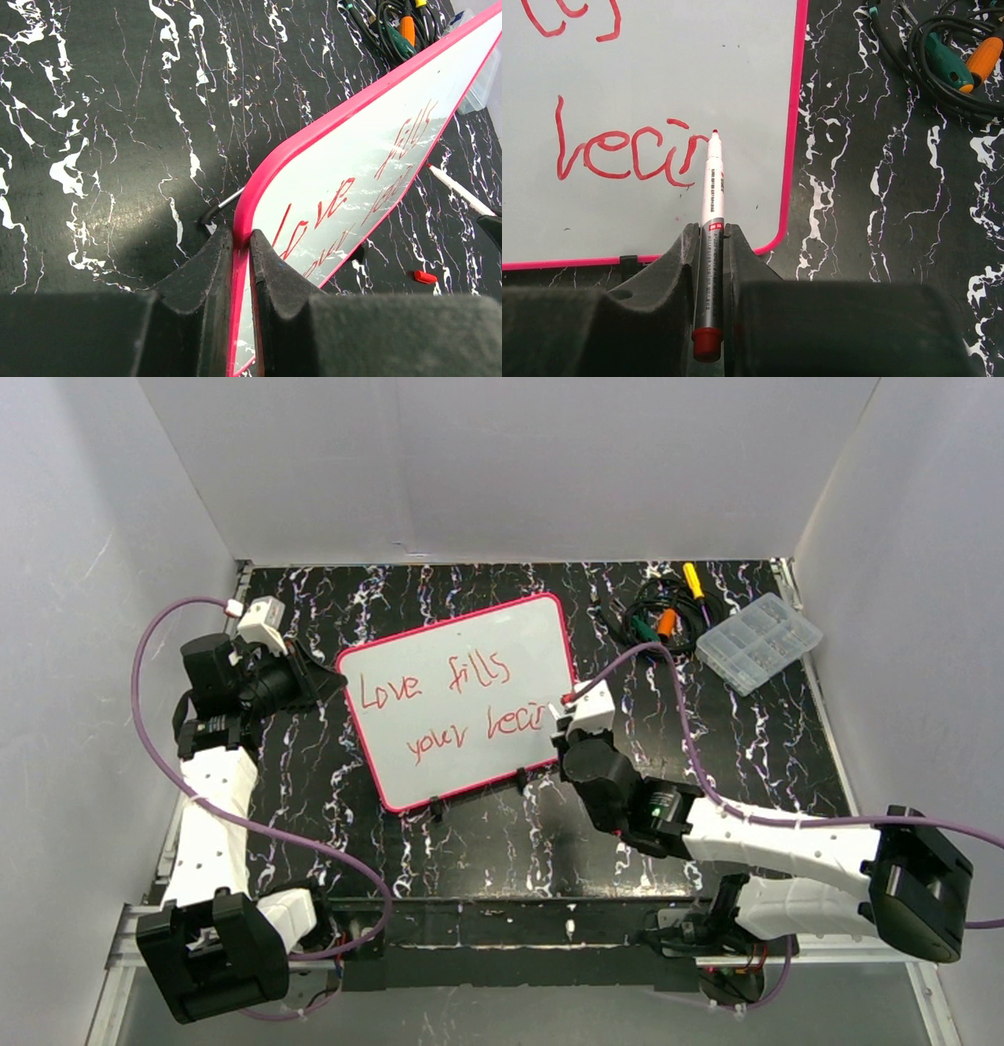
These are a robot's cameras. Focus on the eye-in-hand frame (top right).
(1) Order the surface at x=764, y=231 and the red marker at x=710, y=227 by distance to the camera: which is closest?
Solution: That would be the red marker at x=710, y=227.
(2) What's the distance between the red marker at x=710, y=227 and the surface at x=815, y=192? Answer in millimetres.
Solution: Roughly 203 millimetres.
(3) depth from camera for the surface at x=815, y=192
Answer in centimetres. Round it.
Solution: Approximately 33 centimetres.
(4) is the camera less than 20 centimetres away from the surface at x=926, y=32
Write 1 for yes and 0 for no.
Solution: 0
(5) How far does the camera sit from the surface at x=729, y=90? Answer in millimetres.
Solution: It's 206 millimetres away.
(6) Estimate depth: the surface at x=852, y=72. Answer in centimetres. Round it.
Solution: 39 centimetres from the camera.
